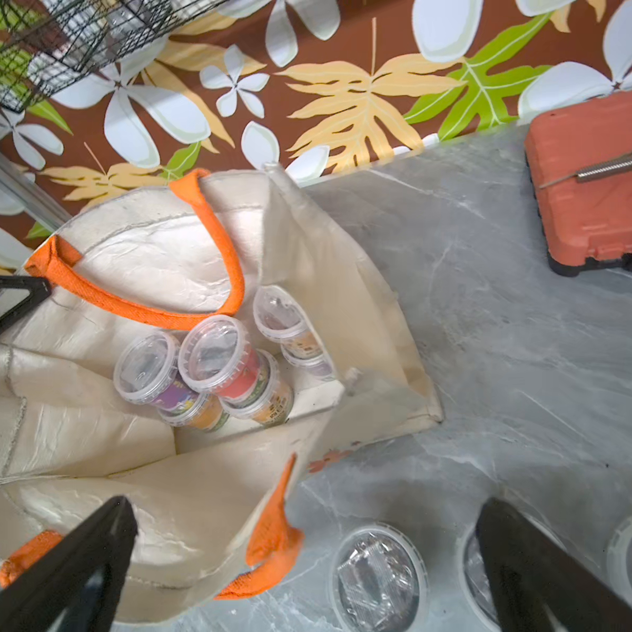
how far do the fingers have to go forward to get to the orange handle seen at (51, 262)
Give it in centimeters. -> 21.8 centimeters
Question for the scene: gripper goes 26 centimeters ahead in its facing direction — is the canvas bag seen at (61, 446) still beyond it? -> No
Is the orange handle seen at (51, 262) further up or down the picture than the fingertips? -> Up
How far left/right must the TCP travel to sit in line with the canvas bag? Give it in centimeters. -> Left by 19.4 centimeters
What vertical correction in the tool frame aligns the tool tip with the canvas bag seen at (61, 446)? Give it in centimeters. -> Down by 12.5 centimeters
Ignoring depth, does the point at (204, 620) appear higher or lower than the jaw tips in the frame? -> Lower
